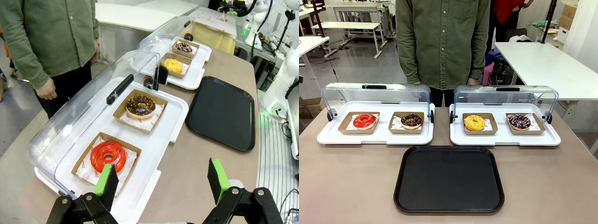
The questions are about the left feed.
The camera is separated from the surface at (79, 53) by 67.9 centimeters.
The depth at the chocolate donut @ (140, 106) is 53.9 centimeters.
From the lens, the surface at (57, 19) is about 50.7 centimeters away.
Measured from the camera, the surface at (139, 148) is 46.9 centimeters away.
From the viewpoint of this photo, the surface at (56, 71) is 66.2 centimeters away.
The surface at (96, 112) appears at a camera distance of 30.6 centimeters.
Measured from the camera, the surface at (214, 96) is 65.3 centimeters away.
The surface at (78, 10) has a depth from the camera of 55.6 centimeters.
